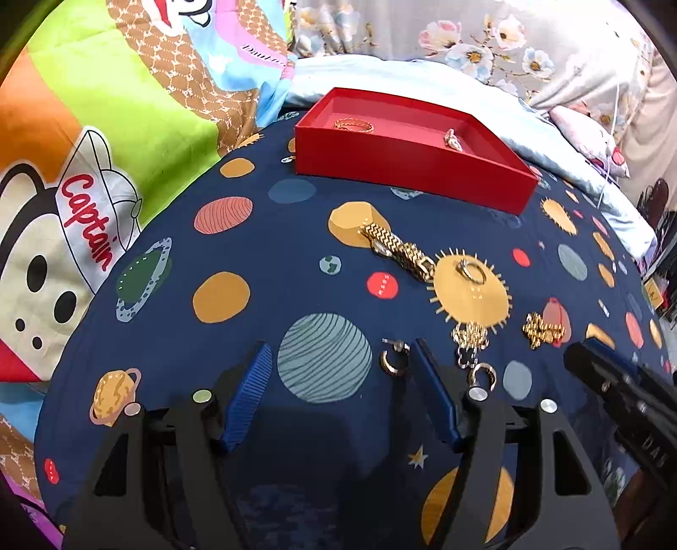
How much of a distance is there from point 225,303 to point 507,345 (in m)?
0.172

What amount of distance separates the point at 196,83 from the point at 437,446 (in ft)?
1.412

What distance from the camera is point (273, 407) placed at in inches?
4.14

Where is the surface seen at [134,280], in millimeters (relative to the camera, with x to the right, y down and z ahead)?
(-141, 4, 139)

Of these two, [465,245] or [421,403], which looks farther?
[465,245]

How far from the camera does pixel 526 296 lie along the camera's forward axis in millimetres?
160

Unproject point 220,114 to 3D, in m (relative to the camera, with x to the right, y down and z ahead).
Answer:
(-0.147, -0.199, 0.253)

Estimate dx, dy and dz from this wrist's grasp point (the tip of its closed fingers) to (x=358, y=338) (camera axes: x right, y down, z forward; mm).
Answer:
(10, -2, 2)

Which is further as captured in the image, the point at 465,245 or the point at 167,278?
the point at 465,245

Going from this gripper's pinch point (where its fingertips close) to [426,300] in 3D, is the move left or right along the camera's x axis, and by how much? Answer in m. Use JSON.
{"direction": "right", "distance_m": 0.053}

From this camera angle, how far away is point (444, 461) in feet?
0.302

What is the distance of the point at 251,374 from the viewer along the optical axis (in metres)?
0.092

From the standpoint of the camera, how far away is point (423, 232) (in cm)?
19.0

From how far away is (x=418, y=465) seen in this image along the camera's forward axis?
91 millimetres

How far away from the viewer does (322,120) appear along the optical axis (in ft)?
0.981

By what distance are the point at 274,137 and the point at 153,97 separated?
166mm

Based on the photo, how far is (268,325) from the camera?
5.19 inches

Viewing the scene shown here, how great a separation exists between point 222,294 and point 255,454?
0.295ft

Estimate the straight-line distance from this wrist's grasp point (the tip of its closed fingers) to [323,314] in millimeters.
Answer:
18

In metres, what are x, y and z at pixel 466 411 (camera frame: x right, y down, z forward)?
(0.041, 0.044, 0.068)

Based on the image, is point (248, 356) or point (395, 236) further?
point (395, 236)

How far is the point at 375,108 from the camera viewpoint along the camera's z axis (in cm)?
36.0

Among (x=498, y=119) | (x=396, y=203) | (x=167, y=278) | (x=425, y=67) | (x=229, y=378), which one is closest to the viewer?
(x=229, y=378)

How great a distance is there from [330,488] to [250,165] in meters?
0.271

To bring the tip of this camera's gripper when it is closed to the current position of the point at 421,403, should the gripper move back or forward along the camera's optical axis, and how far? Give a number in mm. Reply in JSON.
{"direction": "back", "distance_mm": 19}

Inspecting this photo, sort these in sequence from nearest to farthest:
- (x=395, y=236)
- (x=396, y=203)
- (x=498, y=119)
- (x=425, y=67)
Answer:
1. (x=395, y=236)
2. (x=396, y=203)
3. (x=498, y=119)
4. (x=425, y=67)

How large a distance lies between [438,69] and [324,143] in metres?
1.051
